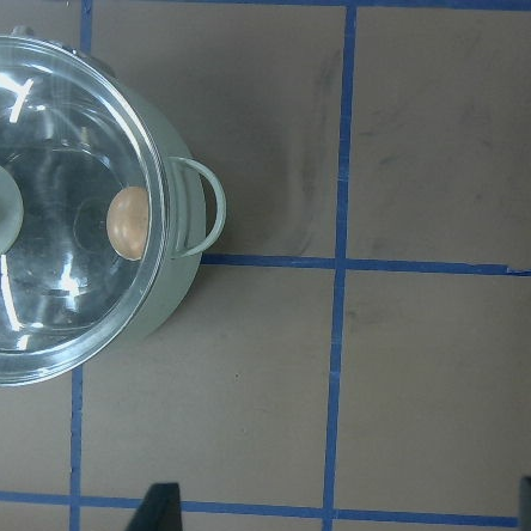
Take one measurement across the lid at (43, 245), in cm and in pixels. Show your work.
Physical size ≈ 23.3 cm
Opposite edges: (43, 41), (43, 378)
Size in pixels = 378 - 41 = 337 px
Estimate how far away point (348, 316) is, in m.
0.514
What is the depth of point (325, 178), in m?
0.506
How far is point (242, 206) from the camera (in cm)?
51.0
